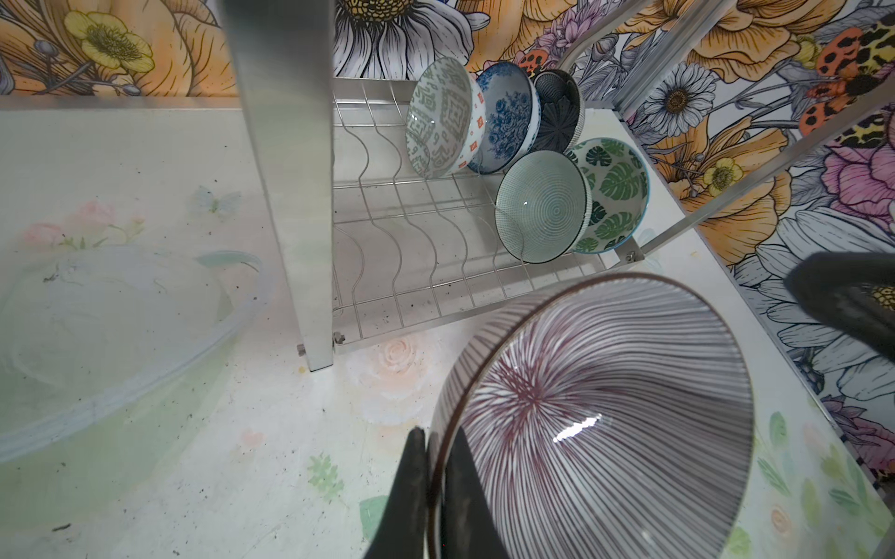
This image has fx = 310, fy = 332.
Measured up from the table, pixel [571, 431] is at 184 millimetres.
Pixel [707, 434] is 218 millimetres above the table.
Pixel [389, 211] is 41 millimetres above the table.
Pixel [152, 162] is 0 millimetres above the table.
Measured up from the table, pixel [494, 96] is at 82 millimetres.
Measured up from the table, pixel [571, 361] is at 201 millimetres.
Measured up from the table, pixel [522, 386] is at 190 millimetres.
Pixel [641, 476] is 195 millimetres above the table.
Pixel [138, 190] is 0 millimetres above the table.
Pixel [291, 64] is 267 millimetres above the table.
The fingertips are 210 millimetres off the table.
